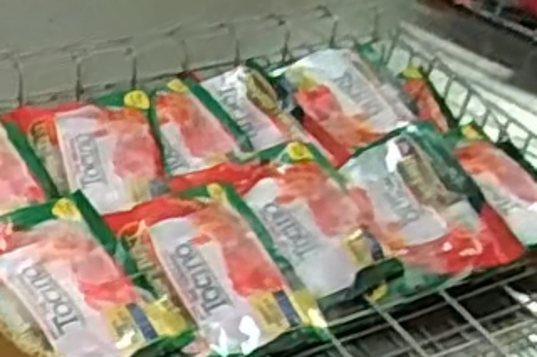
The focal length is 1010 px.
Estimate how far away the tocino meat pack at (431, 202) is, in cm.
75.4
